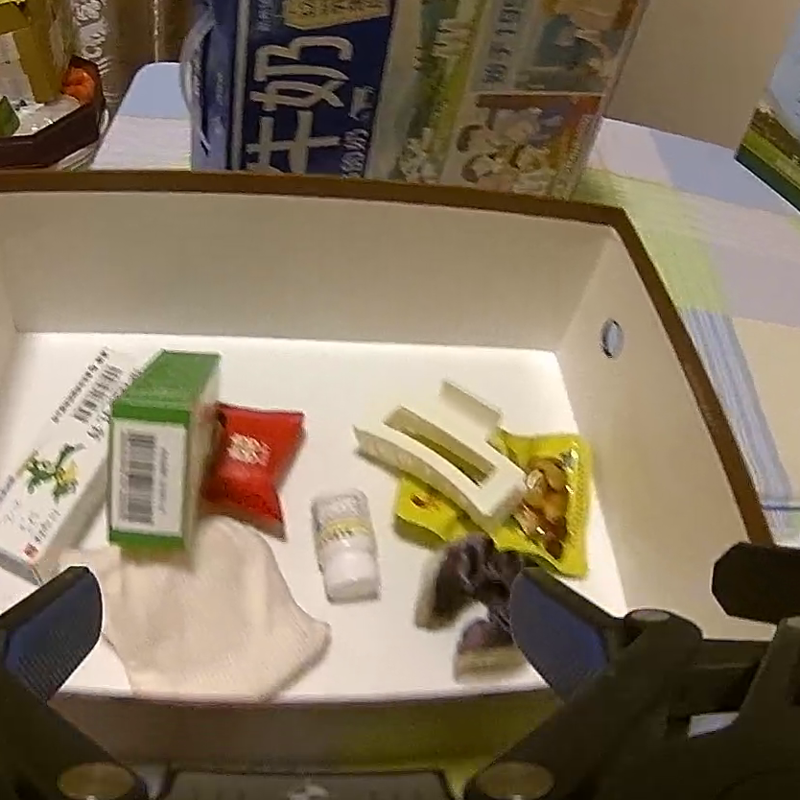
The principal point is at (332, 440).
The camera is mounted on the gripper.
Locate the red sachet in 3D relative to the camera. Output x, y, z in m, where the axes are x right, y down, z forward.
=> (-0.027, 0.029, 0.339)
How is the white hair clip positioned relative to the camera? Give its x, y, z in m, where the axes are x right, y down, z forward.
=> (0.069, 0.028, 0.350)
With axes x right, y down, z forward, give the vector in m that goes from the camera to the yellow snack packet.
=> (0.128, 0.053, 0.349)
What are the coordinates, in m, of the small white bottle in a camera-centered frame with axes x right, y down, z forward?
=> (0.018, 0.065, 0.317)
